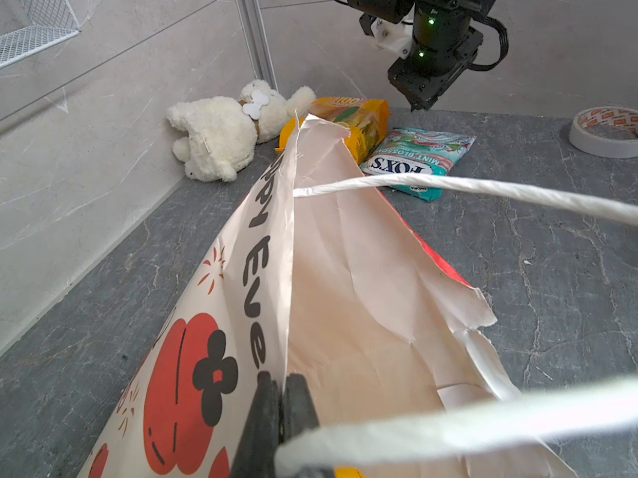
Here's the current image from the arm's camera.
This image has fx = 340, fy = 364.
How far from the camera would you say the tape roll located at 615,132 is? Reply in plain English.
It's about 20.9 inches away.

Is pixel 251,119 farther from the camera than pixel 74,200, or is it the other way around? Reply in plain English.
Pixel 251,119 is farther.

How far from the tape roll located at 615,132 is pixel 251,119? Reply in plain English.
Roughly 21.8 inches.

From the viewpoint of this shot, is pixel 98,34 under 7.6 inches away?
no

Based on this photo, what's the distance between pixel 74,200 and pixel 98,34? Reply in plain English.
Around 9.4 inches, point to point.

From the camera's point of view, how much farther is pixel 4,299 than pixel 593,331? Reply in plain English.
by 3.2 inches

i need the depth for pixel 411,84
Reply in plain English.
About 16.9 inches.

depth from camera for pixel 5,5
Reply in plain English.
14.2 inches from the camera.

